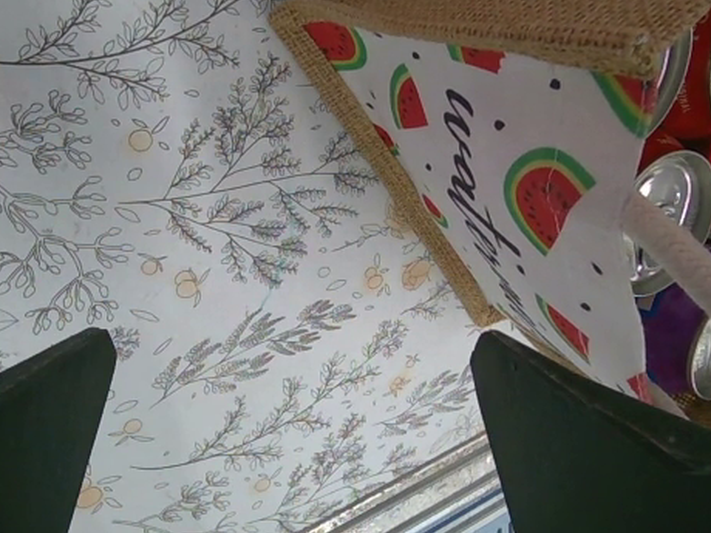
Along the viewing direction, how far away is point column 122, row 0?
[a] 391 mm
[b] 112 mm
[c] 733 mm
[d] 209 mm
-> d
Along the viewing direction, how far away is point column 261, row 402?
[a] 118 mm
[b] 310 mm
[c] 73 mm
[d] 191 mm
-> b
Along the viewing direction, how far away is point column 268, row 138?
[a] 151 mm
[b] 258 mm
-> b
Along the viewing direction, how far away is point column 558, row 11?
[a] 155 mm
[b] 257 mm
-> a
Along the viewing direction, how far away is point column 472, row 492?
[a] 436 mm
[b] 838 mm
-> a
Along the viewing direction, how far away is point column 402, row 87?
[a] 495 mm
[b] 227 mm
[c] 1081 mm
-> b
